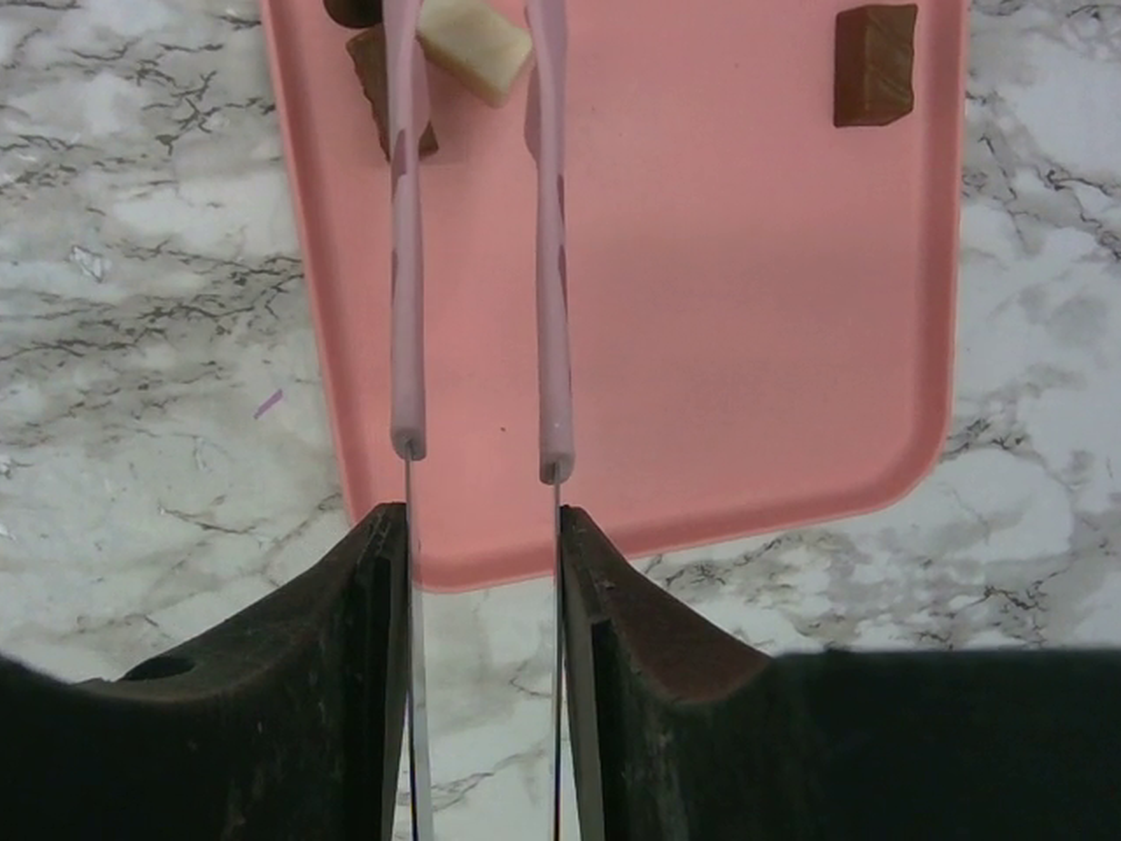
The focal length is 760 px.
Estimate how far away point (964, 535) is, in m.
0.312
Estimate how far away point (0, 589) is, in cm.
24.1
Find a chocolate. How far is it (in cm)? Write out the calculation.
Pixel: (855, 70)
Edges: (836, 65), (912, 67)
Size in pixels = √((912 − 836)² + (67 − 65)²) = 76 px
Real size ≈ 2.3 cm
Depth = focal length × real size ÷ size in pixels = 760 × 2.3 ÷ 76 = 23.0 cm
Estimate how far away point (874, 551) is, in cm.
30.4
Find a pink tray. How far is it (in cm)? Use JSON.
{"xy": [762, 219], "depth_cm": 25.9}
